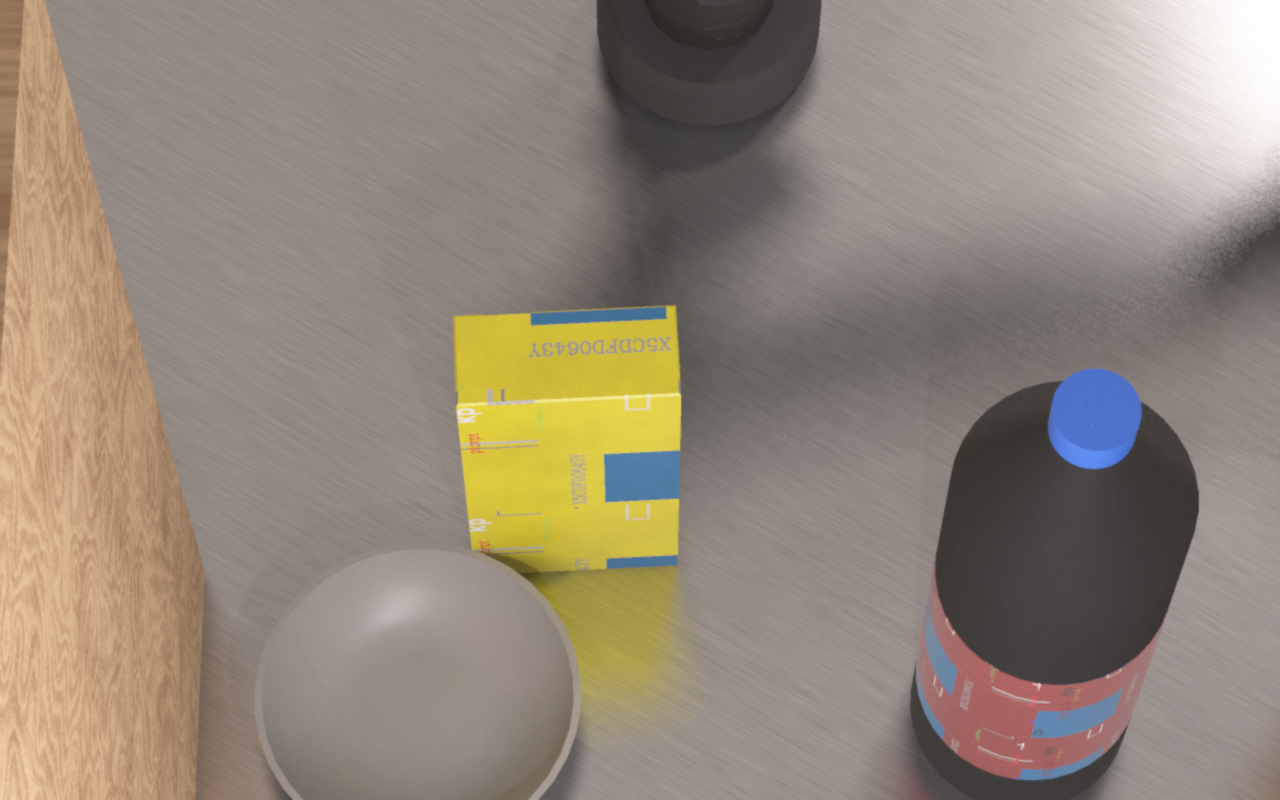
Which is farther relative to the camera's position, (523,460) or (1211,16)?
(1211,16)

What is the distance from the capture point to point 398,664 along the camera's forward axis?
1.668 meters

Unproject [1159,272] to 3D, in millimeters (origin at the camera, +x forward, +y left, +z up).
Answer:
(1740, -219, 54)

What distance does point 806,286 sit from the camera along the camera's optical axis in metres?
1.737

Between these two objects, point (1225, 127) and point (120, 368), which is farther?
point (1225, 127)

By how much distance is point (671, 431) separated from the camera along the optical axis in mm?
1554

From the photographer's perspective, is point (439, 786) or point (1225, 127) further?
point (1225, 127)

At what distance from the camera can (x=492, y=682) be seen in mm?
1665

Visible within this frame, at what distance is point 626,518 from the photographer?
1.636 metres

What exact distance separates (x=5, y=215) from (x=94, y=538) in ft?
0.668

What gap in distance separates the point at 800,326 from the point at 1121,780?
0.235m

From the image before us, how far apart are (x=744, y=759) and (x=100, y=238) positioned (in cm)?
41.6

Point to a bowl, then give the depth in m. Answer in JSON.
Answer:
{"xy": [418, 681], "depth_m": 1.665}

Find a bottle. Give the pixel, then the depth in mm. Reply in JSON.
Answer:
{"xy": [1050, 587], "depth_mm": 1428}

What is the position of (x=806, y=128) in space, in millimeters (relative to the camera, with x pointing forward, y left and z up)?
(1766, -71, 116)

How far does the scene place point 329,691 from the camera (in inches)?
65.42

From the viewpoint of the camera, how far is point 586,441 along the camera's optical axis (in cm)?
155.9

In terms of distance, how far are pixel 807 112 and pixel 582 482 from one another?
250mm

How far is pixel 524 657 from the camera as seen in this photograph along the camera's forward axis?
65.41 inches
